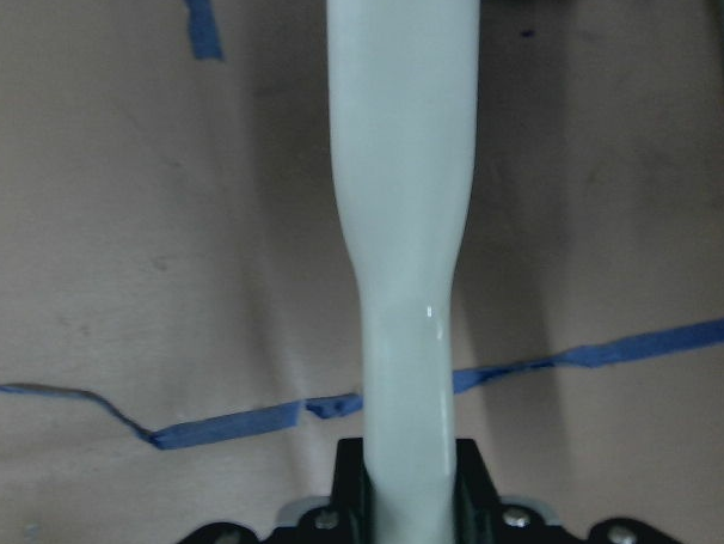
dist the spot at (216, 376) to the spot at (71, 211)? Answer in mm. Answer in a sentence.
From the spot at (216, 376) to the spot at (71, 211) it is 82 mm.
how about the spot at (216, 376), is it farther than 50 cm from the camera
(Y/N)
N
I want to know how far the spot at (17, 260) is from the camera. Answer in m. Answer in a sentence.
The depth of the spot at (17, 260) is 0.211 m.
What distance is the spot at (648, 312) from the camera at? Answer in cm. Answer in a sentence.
From the viewpoint of this photo, the spot at (648, 312) is 20.5 cm away.
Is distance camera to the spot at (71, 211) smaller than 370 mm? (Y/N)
Y
